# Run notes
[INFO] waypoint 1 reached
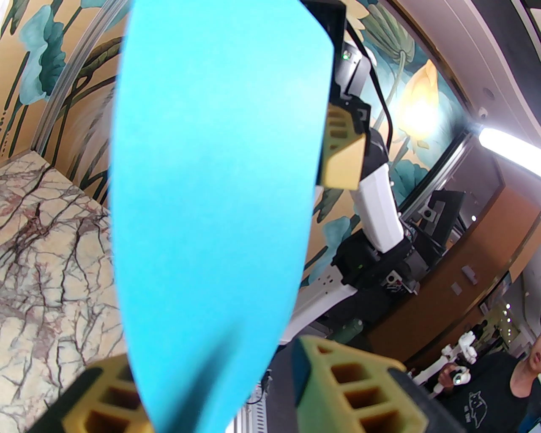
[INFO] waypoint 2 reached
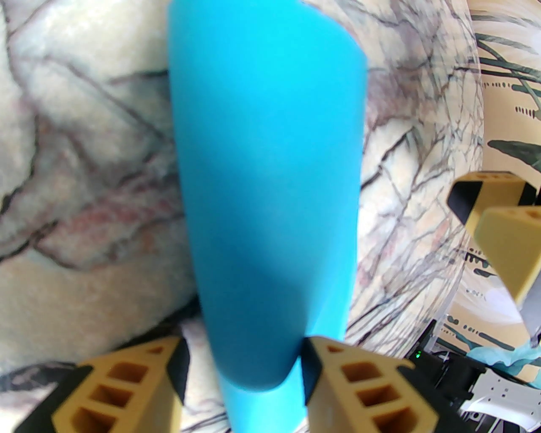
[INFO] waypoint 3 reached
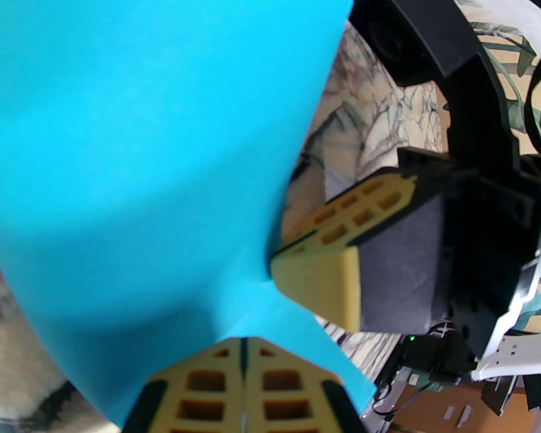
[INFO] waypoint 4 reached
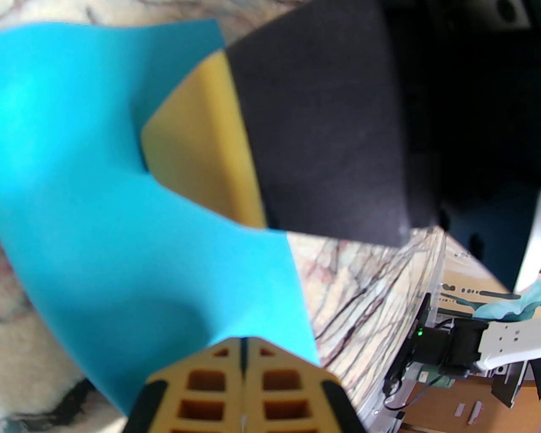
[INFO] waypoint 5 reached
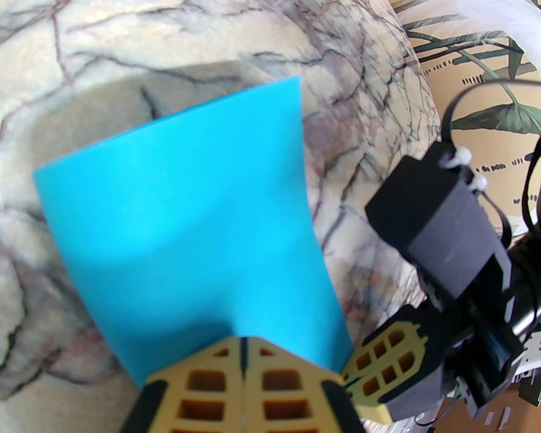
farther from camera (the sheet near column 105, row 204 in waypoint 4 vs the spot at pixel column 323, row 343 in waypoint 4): spot at pixel column 323, row 343 in waypoint 4
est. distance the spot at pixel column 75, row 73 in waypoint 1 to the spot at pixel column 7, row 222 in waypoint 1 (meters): 0.434
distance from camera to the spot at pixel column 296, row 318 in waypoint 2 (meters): 0.072
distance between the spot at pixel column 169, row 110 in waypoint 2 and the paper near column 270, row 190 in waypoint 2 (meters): 0.036
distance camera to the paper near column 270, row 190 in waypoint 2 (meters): 0.056
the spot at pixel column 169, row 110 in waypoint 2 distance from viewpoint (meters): 0.070
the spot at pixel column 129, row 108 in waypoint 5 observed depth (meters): 0.079
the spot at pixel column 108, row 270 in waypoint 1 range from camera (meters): 0.562
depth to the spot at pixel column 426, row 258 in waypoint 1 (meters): 0.625
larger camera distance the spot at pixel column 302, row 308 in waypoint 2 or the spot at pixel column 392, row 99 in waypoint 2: spot at pixel column 392, row 99 in waypoint 2
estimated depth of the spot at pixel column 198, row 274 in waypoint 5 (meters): 0.082
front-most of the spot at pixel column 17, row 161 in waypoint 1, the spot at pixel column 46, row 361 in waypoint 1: spot at pixel column 46, row 361 in waypoint 1
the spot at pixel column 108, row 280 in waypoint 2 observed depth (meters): 0.071
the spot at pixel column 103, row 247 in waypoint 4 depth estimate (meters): 0.069
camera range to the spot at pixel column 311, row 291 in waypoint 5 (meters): 0.121
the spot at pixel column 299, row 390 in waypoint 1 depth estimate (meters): 0.077
